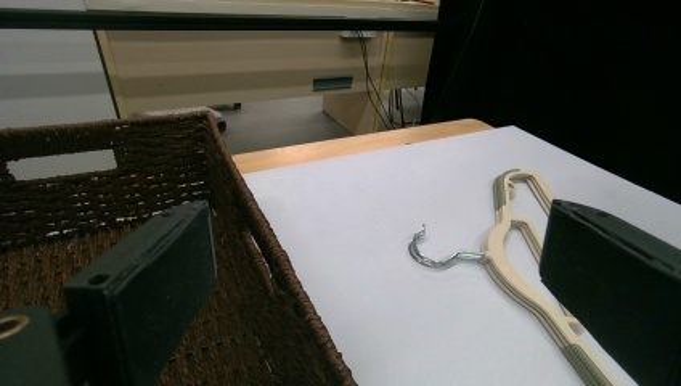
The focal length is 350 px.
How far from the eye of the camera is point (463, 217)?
1.470 feet

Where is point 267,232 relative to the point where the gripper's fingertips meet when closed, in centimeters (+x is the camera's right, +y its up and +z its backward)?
(-5.3, -1.6, -9.4)

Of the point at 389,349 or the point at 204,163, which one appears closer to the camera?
the point at 389,349

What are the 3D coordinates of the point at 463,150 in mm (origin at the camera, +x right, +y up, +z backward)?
(217, 76, -616)

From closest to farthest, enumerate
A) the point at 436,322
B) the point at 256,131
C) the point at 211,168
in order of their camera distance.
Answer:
the point at 436,322
the point at 211,168
the point at 256,131

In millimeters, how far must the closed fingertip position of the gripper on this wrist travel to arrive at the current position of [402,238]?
300

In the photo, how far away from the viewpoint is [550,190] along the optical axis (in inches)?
20.34

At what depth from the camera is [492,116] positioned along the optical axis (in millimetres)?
1539

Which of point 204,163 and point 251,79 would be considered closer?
point 204,163

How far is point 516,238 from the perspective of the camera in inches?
16.61

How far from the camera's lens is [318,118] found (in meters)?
2.24

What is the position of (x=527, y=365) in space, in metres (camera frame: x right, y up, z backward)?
(0.153, -0.142, -0.284)

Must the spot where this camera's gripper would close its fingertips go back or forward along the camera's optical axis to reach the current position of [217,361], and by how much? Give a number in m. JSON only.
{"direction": "forward", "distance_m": 0.144}

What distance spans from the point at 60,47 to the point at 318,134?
1.22 m

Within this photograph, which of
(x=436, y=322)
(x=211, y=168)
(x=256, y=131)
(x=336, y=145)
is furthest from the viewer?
(x=256, y=131)

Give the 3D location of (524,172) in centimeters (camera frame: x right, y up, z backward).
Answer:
(28.6, 3.1, -54.0)

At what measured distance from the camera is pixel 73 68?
112.8 cm

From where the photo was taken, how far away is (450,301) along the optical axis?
1.095 feet

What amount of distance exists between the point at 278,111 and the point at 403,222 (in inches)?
78.01

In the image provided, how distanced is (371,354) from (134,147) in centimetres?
29.4

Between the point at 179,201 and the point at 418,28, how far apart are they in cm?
122.1

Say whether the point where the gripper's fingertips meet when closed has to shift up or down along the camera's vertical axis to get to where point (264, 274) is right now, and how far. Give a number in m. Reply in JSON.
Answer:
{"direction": "down", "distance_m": 0.049}

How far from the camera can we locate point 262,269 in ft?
0.82

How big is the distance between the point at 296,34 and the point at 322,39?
121 mm

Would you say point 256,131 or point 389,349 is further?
point 256,131

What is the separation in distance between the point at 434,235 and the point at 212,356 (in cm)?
26.8

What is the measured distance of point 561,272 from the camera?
8.6 centimetres
